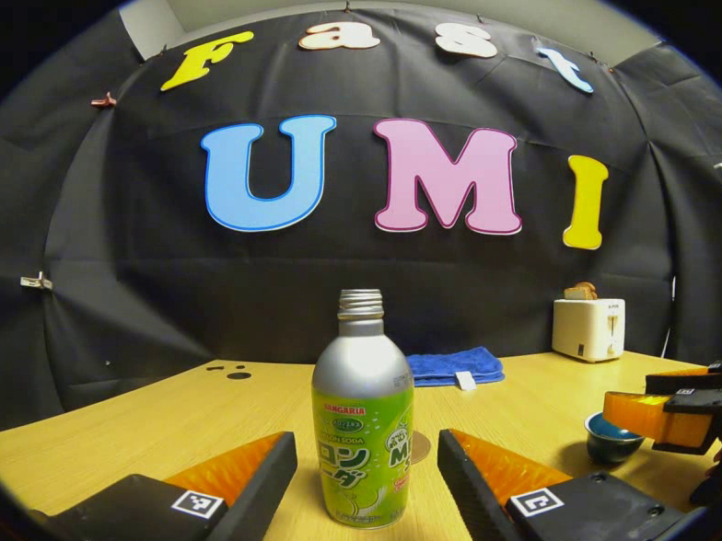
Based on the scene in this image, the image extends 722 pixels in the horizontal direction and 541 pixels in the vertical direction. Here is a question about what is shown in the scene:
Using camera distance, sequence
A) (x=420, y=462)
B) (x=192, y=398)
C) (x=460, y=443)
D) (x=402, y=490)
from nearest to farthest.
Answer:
1. (x=460, y=443)
2. (x=402, y=490)
3. (x=420, y=462)
4. (x=192, y=398)

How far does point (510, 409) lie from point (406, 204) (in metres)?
0.491

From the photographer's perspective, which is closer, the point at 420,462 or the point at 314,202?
the point at 420,462

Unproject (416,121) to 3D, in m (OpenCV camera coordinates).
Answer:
(0.124, -0.398, 0.609)

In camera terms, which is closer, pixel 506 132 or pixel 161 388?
pixel 161 388

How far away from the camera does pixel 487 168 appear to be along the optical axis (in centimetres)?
61.1

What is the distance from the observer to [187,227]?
24.17 inches

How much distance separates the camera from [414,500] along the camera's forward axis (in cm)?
18.8

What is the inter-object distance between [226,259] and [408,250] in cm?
40.5

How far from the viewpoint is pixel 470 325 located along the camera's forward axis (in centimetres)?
67.0

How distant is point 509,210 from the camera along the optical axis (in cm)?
62.1

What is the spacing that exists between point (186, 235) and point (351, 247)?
1.286 feet

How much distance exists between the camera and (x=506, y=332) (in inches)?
26.55

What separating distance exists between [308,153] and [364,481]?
2.154ft

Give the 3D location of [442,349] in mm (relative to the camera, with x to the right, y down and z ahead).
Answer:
(195, 211, 672)

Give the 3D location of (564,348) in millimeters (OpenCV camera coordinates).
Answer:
(544, 222, 638)

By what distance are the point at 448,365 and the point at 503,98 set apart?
80.2 centimetres

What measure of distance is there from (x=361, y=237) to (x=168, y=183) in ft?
1.686

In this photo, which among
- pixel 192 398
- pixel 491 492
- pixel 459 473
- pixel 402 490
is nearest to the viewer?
pixel 491 492

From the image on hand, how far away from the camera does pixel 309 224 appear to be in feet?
2.039

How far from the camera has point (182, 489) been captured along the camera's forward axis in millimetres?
59

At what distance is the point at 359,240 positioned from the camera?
0.627 m

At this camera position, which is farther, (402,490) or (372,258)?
(372,258)
